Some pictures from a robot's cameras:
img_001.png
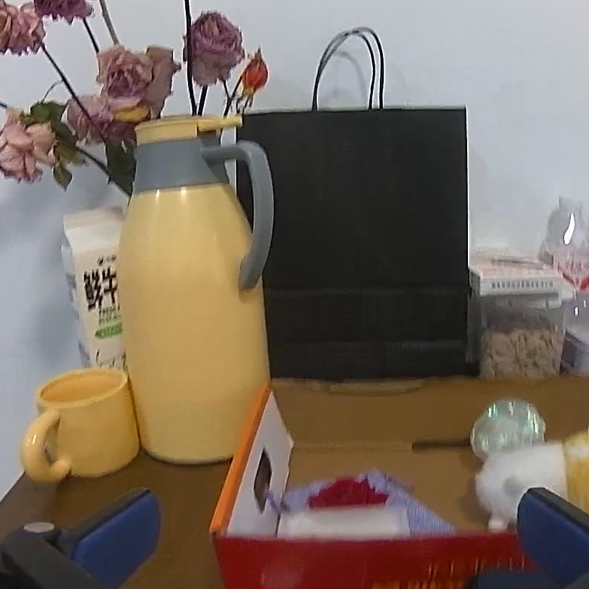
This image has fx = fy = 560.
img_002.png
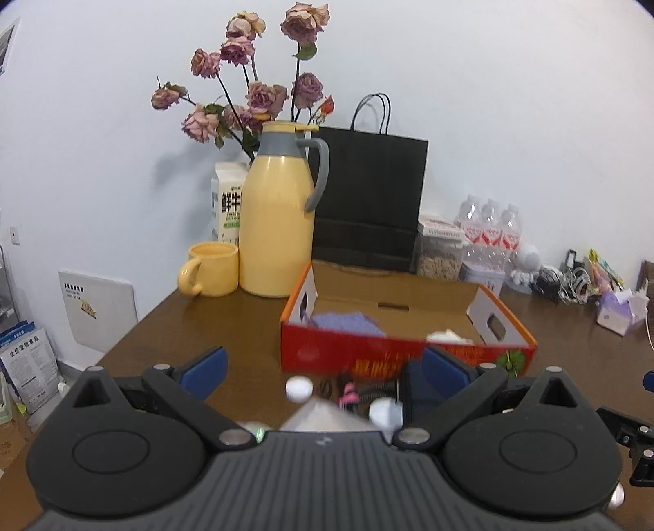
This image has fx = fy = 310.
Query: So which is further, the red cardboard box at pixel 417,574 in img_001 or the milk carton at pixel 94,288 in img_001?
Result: the milk carton
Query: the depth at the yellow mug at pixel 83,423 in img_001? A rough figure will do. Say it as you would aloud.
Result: forty-seven centimetres
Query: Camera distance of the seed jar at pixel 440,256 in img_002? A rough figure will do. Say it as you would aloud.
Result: sixty-five centimetres
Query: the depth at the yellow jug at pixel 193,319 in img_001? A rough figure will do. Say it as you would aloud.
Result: forty-eight centimetres
